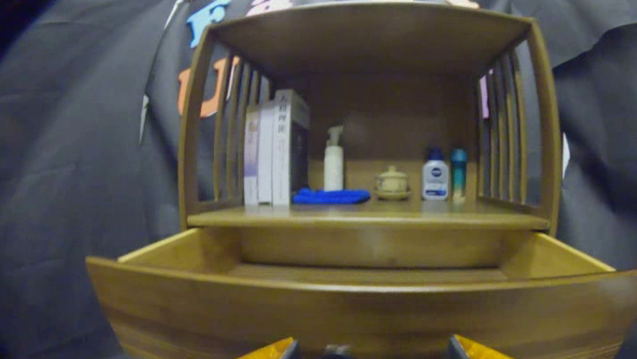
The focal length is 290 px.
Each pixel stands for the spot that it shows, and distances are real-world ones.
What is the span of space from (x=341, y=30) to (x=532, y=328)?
1.844ft

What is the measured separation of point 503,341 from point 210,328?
0.678 feet

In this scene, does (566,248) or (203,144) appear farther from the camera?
(203,144)

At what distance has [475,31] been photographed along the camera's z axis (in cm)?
40.2

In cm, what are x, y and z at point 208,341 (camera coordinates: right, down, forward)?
(-9.2, 13.1, 17.4)

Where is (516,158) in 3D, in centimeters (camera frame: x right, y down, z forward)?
(34.4, -5.9, 42.6)

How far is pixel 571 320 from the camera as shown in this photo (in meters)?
0.115

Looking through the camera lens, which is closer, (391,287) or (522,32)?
(391,287)

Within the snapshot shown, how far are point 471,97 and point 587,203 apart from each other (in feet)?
1.826

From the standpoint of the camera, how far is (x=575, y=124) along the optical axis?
0.672 meters

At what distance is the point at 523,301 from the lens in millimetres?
127

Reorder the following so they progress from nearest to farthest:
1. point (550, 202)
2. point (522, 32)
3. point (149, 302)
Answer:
1. point (149, 302)
2. point (550, 202)
3. point (522, 32)

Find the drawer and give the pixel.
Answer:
(372,310)

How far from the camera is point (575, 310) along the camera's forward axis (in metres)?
0.115

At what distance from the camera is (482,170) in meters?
0.591

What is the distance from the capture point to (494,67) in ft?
1.593

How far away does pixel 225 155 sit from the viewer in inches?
22.65

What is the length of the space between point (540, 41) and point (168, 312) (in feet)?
1.965
